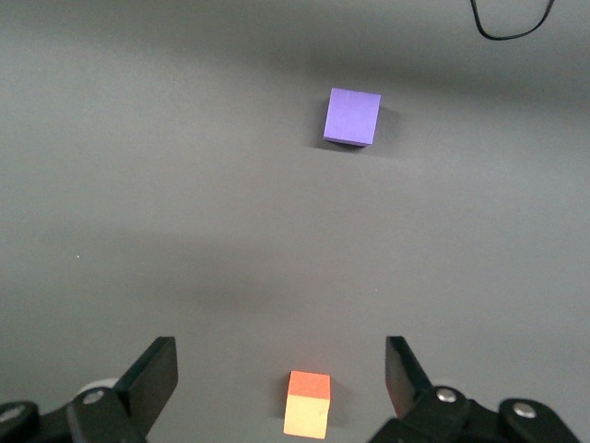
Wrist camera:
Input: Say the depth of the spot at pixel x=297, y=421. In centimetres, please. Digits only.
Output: 50.3
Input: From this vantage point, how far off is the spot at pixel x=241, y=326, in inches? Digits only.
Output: 21.7
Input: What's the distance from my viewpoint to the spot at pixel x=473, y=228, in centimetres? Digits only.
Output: 50.5
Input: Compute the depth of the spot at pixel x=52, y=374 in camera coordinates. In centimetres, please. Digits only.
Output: 59.0
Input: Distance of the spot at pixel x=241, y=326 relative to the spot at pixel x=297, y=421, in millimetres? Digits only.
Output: 157
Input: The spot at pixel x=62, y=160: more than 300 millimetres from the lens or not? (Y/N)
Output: Y.
